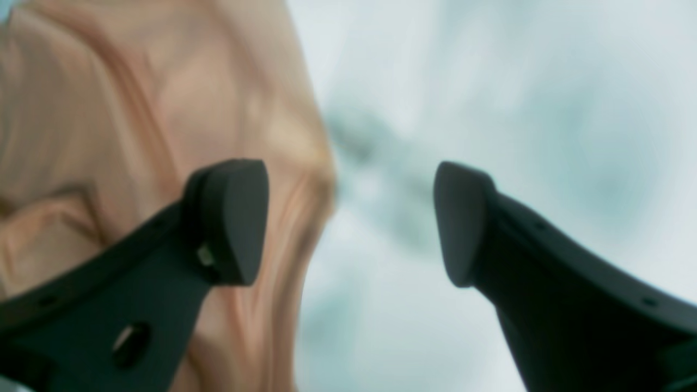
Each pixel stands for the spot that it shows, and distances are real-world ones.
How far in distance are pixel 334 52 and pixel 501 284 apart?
0.18m

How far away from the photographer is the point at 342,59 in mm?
200

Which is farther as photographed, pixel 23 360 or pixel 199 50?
pixel 199 50

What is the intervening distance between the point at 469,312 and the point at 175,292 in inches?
6.82

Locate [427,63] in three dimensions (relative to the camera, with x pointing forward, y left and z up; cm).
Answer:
(18.8, -4.9, 8.4)

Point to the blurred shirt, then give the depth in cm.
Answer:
[136,136], 22.2 cm

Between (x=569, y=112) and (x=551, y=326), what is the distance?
0.511ft

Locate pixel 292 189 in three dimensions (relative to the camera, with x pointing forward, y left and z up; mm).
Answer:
(206, 39, 5)

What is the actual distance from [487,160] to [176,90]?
0.22 m

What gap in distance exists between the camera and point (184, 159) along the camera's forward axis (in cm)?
22.0

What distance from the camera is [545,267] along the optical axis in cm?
6.0

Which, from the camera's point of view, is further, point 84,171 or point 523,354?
point 84,171

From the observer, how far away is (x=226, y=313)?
0.644 feet

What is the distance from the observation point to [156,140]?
8.69 inches

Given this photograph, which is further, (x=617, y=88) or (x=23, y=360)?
(x=617, y=88)

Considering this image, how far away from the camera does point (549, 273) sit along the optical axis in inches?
2.36

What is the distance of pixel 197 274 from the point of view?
8.0 cm

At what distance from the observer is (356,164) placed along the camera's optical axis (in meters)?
0.20
